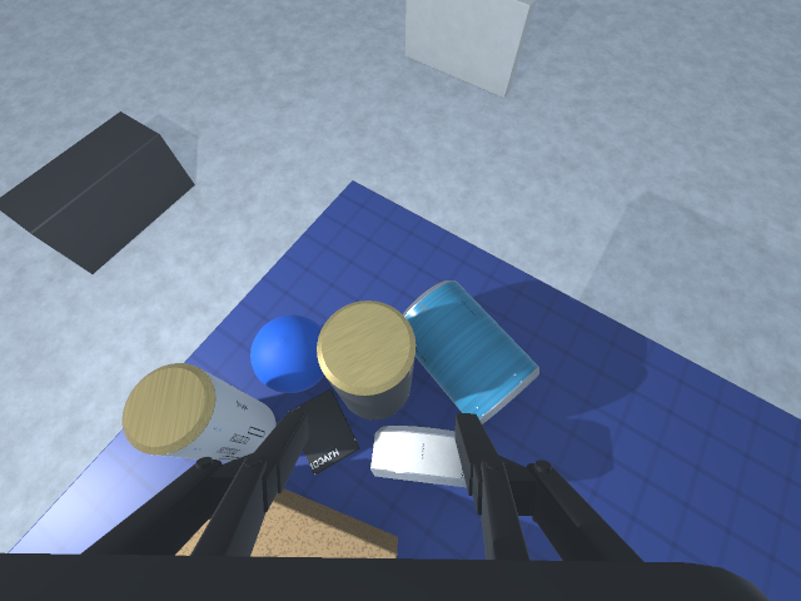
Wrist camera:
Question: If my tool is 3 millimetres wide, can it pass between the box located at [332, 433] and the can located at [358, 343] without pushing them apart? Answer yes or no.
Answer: yes

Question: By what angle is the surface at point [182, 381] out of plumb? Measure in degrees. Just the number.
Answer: 90

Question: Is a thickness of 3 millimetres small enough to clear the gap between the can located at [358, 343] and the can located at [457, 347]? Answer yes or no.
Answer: yes

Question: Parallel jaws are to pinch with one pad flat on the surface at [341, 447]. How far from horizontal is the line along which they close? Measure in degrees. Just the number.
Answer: 89

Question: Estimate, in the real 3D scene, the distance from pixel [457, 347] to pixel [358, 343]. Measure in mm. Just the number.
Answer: 90

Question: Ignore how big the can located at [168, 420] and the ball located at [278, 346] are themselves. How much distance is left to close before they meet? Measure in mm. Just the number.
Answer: 14

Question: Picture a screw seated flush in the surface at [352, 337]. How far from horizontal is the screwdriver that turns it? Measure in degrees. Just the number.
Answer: 90

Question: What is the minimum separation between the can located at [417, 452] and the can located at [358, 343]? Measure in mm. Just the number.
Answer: 12

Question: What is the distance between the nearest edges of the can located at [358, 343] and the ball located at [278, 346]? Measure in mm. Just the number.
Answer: 8

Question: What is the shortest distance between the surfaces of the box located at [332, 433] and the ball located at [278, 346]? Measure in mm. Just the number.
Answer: 12

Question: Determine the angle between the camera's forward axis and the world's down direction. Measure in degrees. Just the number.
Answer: 25

